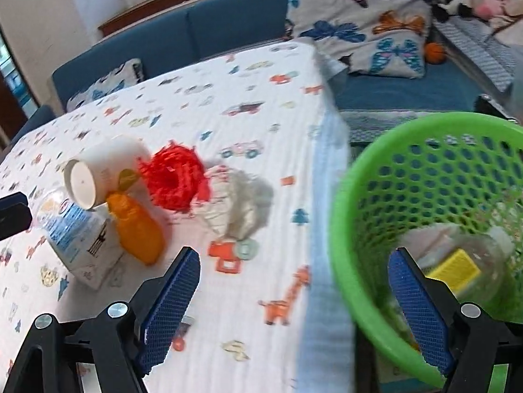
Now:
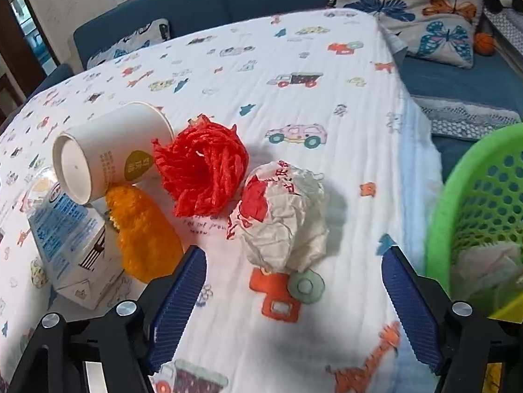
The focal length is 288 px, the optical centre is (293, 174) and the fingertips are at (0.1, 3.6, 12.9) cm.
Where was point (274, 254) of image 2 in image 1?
[219, 223]
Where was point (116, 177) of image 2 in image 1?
[112, 187]
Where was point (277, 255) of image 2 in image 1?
[221, 224]
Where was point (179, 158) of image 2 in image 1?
[156, 170]
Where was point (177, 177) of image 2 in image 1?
[156, 180]
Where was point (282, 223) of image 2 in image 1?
[221, 201]
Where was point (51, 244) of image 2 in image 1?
[64, 241]
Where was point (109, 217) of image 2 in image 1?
[109, 214]
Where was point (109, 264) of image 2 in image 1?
[108, 252]
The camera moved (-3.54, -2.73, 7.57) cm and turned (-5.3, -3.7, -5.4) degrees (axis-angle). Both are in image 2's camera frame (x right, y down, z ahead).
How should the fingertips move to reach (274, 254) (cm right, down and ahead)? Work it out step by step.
Match in image 1: (219, 223)
Lens distortion: small
With the camera's turn undone = (219, 223) rotated by (5.3, 3.7, 5.4) degrees = (236, 189)
Shift in y = 189 - 254 = -65 px
Pixels from centre = 189 - 174 = 15 px
Depth = (focal length * move down - pixels from centre * move ahead) / shift = (288 * (-2.73) - 15 * 7.57) / (-65) = (-786.24 - 113.55) / (-65) = -899.79 / (-65) = 13.8 cm
Right of the camera = (x - centre x) * depth / focal length = (274 - 293) * 13.8 / 288 = -0.9 cm
Down from the camera = (y - centre y) * depth / focal length = (254 - 174) * 13.8 / 288 = 3.8 cm
From the fingertips = (right, down, depth) - fingertips = (-0.9, 3.8, 13.8) - (0.1, 3.6, 12.9) = (-1.0, 0.2, 0.9) cm
If I closed now, would that point be between the fingertips? maybe
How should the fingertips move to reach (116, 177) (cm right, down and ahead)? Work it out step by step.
Match in image 1: (112, 187)
Lens distortion: noticeable, but triangulation still works here
With the camera's turn undone = (112, 187) rotated by (5.3, 3.7, 5.4) degrees = (137, 145)
Shift in y = 145 - 177 = -32 px
Pixels from centre = 145 - 174 = -29 px
Depth = (focal length * move down - pixels from centre * move ahead) / shift = (288 * (-2.73) - (-29) * 7.57) / (-32) = (-786.24 - (-219.53)) / (-32) = -566.71 / (-32) = 17.7 cm
Right of the camera ≈ -12.6 cm
Down from the camera ≈ 0.2 cm
From the fingertips = (right, down, depth) - fingertips = (-12.6, 0.2, 17.7) - (0.1, 3.6, 12.9) = (-12.7, -3.4, 4.8) cm
If I closed now, would that point be between the fingertips? no
